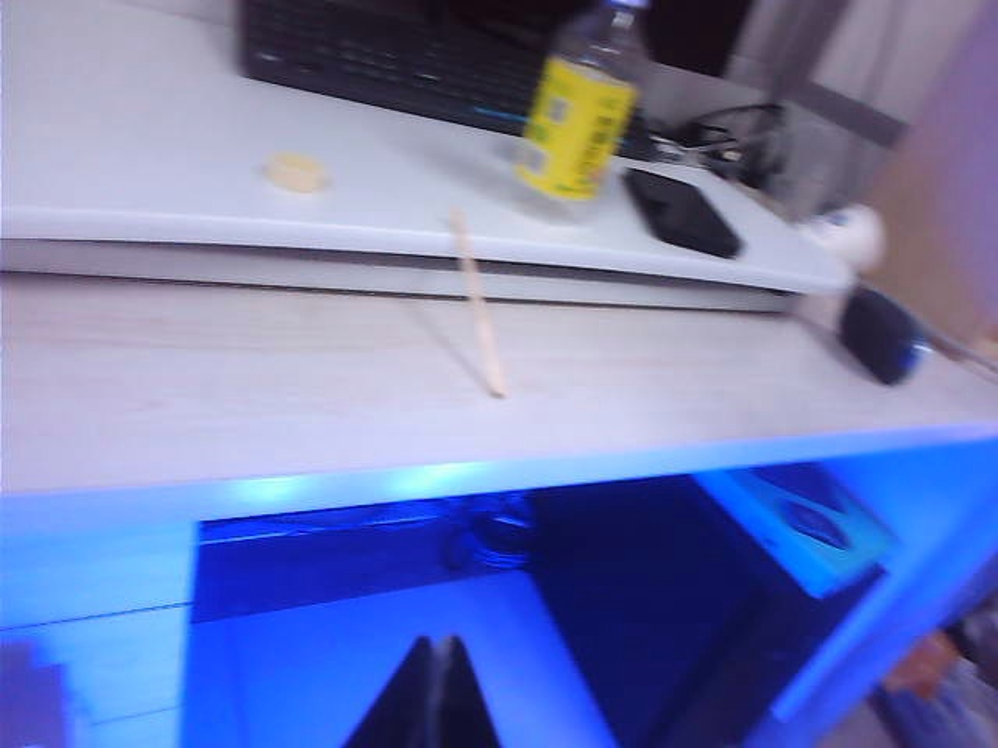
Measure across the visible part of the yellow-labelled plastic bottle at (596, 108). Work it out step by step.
Real size ≈ 6.9 cm
Opposite edges: (538, 89), (629, 119)
Apparent size = sqrt((629 - 538)^2 + (119 - 89)^2) = 96 px
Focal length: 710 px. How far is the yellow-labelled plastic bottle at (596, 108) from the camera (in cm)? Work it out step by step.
Distance from the camera = focal length * real size / apparent size = 710 * 6.9 / 96 = 51.0 cm
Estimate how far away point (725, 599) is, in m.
0.89
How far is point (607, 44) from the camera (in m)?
0.48
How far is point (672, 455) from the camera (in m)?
0.46
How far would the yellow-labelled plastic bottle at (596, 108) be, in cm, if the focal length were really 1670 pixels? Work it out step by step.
Distance from the camera = focal length * real size / apparent size = 1670 * 6.9 / 96 = 120.0 cm
